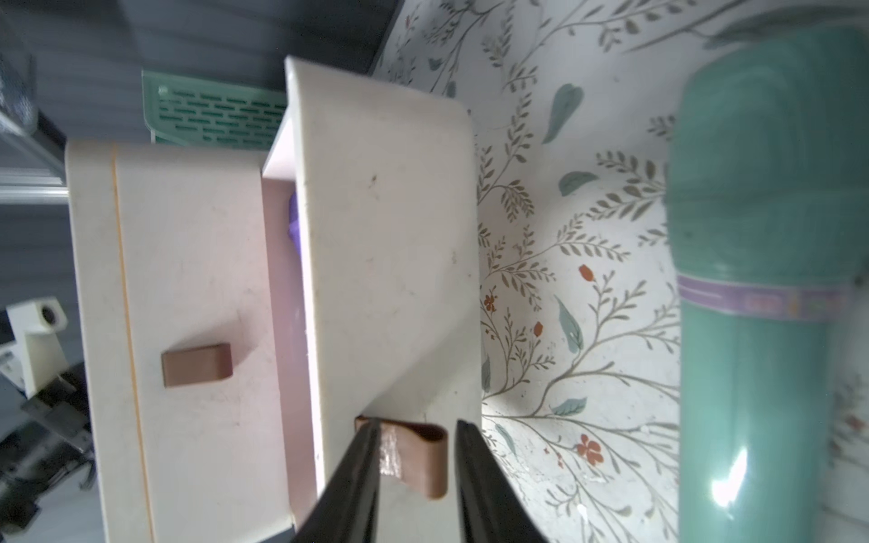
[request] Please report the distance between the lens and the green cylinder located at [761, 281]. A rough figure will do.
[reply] Close to 9 cm.
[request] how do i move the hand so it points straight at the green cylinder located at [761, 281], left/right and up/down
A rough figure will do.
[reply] You'd go 10 cm to the right and 5 cm up.
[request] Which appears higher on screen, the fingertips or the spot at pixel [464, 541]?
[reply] The fingertips are higher in the photo.
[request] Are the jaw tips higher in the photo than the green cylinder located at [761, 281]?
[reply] No.
